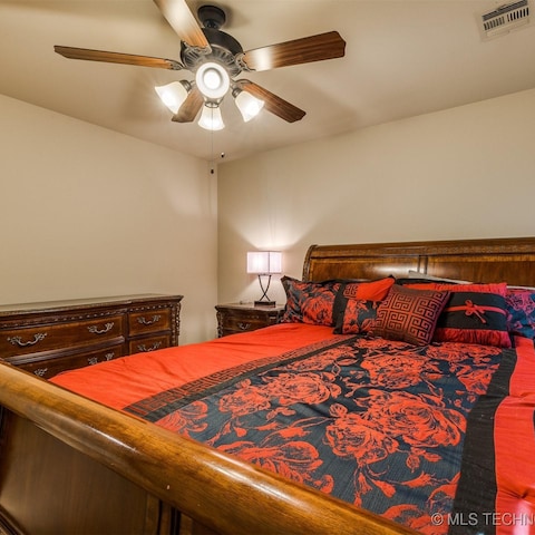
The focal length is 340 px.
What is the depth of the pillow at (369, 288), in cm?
249.2
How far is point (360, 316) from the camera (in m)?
2.254
